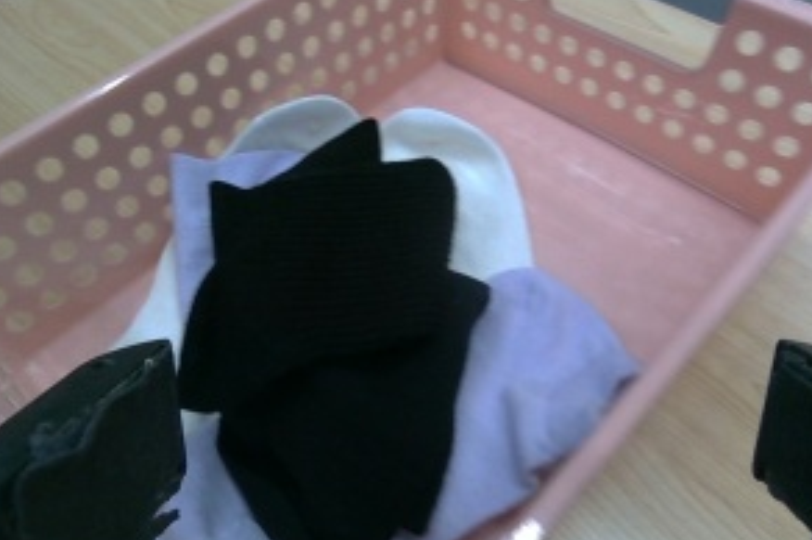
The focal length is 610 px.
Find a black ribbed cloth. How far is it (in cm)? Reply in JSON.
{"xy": [335, 315], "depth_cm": 20.1}
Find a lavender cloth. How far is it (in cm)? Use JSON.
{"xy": [551, 363], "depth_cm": 22.2}
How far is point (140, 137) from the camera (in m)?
0.233
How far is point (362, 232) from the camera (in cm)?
21.8
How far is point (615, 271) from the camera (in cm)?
25.5
